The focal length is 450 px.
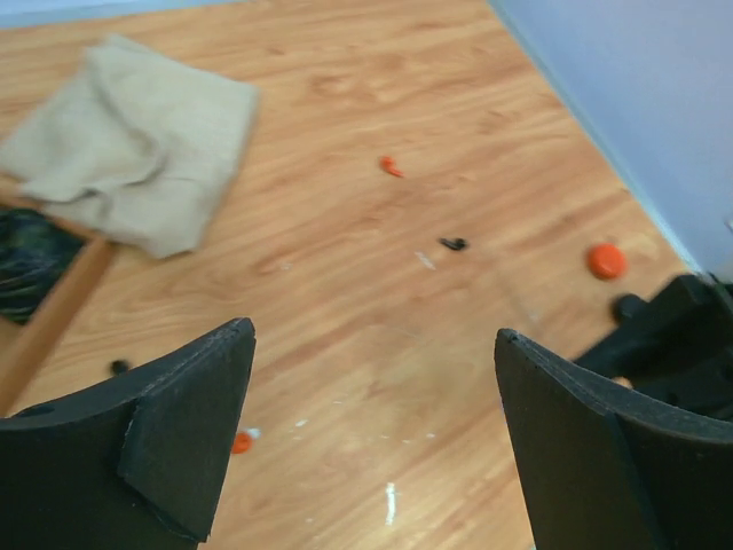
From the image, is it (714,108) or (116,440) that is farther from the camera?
(714,108)

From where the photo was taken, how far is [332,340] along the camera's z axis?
437mm

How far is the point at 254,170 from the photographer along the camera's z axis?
1.578ft

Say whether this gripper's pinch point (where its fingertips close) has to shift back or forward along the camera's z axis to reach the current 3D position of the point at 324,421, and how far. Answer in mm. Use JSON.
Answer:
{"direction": "forward", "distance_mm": 256}

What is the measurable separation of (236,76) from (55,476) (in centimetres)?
54.4

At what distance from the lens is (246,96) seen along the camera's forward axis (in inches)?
19.05

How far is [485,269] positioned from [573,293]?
0.125 meters

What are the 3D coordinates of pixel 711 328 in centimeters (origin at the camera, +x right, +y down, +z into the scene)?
(18.5, 2.7, 24.2)

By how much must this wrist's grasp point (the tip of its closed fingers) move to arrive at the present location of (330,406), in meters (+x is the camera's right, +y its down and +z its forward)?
(-0.039, 0.099, 0.263)

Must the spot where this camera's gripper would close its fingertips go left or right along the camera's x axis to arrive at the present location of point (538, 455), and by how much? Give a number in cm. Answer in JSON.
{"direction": "right", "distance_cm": 4.1}

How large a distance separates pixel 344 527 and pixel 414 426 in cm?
10.8

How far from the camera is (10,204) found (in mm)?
342

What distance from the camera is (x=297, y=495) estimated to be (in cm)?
37.6

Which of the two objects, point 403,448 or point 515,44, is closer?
point 403,448

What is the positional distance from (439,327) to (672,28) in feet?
1.821

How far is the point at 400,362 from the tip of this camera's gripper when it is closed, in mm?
309

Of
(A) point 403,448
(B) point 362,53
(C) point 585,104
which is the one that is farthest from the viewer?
(C) point 585,104

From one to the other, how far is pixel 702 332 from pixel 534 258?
316 millimetres

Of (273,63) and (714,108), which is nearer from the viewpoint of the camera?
(273,63)

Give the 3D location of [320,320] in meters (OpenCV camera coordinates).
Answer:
(-0.053, 0.040, 0.441)

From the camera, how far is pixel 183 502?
9.9cm

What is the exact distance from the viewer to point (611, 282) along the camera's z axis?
22.98 inches

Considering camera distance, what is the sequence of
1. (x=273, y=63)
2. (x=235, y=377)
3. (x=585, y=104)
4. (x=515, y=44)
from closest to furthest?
(x=235, y=377), (x=273, y=63), (x=515, y=44), (x=585, y=104)

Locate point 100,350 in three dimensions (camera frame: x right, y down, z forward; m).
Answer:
(-0.229, 0.059, 0.370)

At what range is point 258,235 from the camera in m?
0.454

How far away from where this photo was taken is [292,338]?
1.395 ft

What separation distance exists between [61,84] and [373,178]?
33.7cm
